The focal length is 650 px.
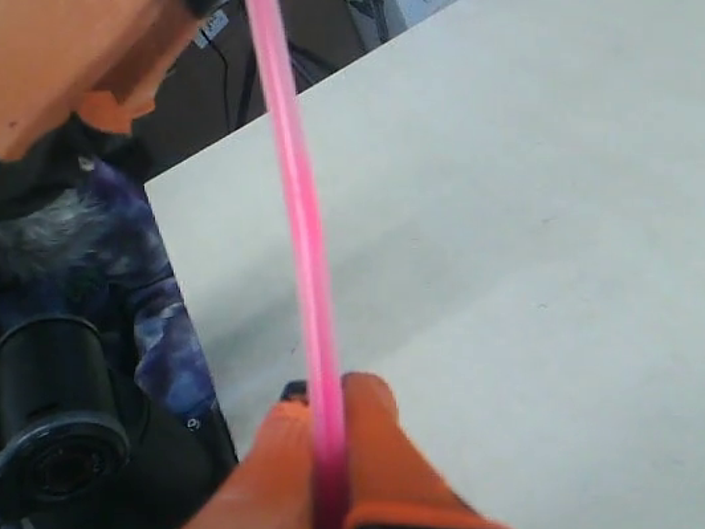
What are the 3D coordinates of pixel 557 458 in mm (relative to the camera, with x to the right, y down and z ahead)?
(120, 113, 394)

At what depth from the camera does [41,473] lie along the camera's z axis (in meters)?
0.333

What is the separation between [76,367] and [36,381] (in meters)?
0.021

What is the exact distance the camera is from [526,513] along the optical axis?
378mm

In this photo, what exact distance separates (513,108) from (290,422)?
583mm

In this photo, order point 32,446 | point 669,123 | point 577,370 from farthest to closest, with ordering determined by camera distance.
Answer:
point 669,123
point 577,370
point 32,446

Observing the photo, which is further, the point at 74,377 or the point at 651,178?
the point at 651,178

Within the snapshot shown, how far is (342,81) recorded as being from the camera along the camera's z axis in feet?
2.584

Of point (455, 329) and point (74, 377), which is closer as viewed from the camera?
point (74, 377)

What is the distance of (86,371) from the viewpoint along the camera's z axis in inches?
14.27

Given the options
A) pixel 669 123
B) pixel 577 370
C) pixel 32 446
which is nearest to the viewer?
pixel 32 446

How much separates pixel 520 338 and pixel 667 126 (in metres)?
0.231

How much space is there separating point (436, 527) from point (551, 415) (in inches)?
14.34

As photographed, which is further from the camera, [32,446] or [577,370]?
[577,370]

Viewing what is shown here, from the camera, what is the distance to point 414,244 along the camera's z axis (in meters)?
0.556

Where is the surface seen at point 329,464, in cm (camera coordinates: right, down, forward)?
(-0.3, 2.8, 9.2)

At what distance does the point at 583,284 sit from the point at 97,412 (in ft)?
1.079

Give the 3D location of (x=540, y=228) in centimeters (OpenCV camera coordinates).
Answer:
(14.6, -2.8, 51.7)

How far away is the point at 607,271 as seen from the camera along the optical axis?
18.45 inches

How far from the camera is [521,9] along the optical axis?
2.453ft

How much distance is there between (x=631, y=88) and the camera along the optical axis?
0.590m

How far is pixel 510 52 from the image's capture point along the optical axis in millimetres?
698

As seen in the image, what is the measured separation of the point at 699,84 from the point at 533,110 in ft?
0.437
